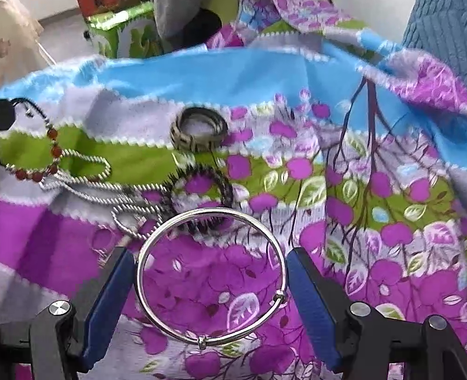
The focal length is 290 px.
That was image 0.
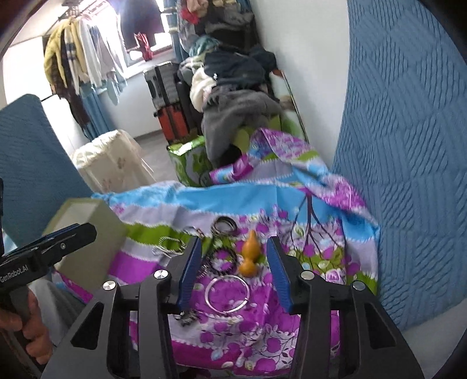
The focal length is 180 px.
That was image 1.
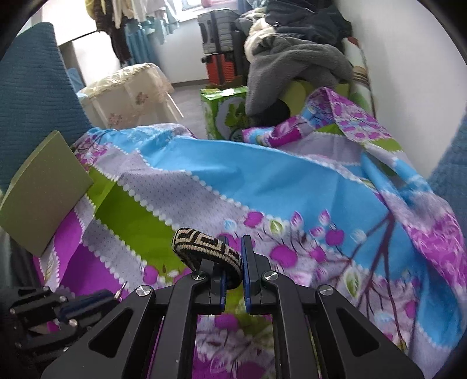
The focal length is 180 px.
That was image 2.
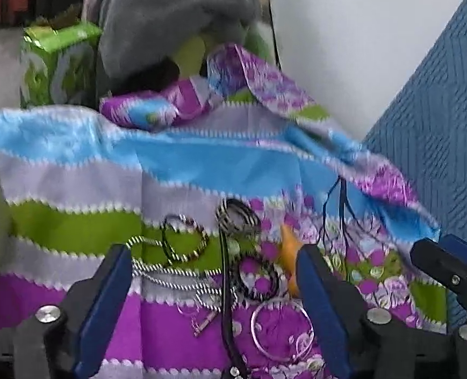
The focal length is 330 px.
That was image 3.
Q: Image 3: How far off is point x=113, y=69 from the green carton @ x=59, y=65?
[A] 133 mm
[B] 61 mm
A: A
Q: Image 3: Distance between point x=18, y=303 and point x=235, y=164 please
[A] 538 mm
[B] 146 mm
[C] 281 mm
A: C
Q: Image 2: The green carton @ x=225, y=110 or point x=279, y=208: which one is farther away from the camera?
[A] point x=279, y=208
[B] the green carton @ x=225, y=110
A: B
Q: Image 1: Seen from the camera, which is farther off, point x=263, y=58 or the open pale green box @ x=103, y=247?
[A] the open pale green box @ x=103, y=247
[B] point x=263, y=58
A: B
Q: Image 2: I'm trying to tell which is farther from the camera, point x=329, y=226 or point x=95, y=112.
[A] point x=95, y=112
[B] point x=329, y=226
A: A
